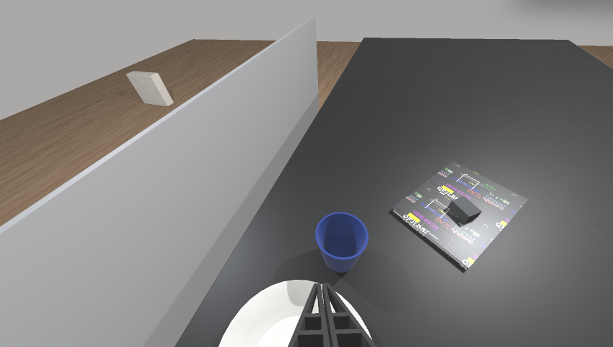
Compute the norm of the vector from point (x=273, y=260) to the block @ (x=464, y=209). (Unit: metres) 0.380
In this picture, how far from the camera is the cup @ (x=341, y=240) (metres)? 0.419
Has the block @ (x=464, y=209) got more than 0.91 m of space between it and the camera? No
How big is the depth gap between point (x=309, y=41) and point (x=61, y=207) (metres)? 0.993
